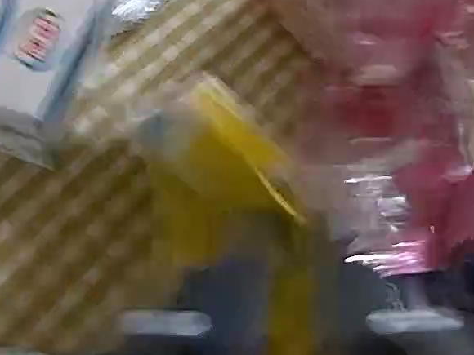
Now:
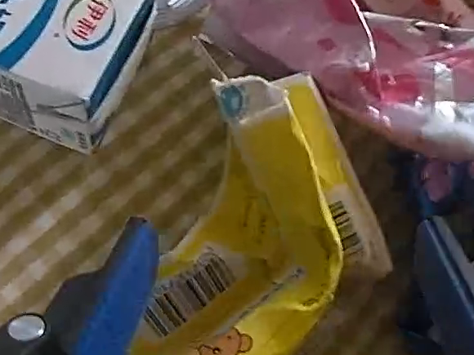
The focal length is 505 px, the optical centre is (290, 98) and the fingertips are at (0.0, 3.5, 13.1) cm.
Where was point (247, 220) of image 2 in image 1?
[195, 229]
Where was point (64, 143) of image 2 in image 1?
[20, 155]
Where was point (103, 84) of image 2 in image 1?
[52, 101]
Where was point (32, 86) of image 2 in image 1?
out of view
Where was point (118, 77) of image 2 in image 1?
[66, 92]
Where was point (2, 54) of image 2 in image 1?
out of view
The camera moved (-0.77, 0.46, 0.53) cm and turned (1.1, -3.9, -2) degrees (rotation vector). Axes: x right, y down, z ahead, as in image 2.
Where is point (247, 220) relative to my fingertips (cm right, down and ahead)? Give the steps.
Match in image 1: (195, 229)
Lens distortion: too large to triangulate
Depth ≈ 13.4 cm
Right of the camera = (x − centre x) × depth / focal length = (247 − 290) × 13.4 / 505 = -1.1 cm
Down from the camera = (y − centre y) × depth / focal length = (220 − 98) × 13.4 / 505 = 3.2 cm
From the fingertips = (right, down, depth) − fingertips = (-1.1, 3.2, 13.4) − (0.0, 3.5, 13.1) = (-1.1, -0.3, 0.3) cm
Between the fingers? yes
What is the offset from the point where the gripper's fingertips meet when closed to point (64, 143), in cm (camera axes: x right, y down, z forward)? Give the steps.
Match in image 1: (20, 155)
Lens distortion: too large to triangulate
Depth ≈ 15.4 cm
Right of the camera ≈ -7.4 cm
Down from the camera ≈ 1.5 cm
From the fingertips = (right, down, depth) − fingertips = (-7.4, 1.5, 15.4) − (0.0, 3.5, 13.1) = (-7.4, -2.0, 2.3) cm
Between the fingers? no
